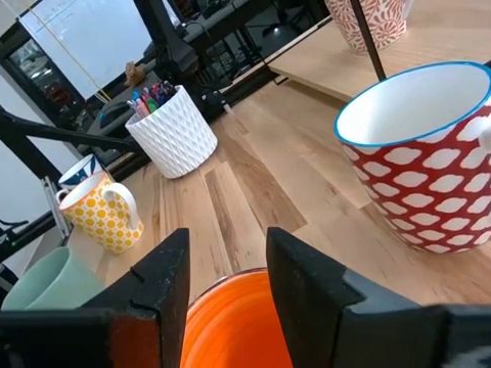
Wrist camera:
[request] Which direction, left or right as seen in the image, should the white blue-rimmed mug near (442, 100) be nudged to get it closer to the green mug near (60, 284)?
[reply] left
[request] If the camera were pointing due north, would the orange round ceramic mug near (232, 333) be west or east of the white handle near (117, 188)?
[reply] east
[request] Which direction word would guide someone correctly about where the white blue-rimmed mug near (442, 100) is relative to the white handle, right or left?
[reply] right
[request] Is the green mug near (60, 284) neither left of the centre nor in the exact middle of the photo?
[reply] no
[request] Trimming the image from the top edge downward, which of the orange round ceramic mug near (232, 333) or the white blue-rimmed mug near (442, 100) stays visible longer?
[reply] the orange round ceramic mug
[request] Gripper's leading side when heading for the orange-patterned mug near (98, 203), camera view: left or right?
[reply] left
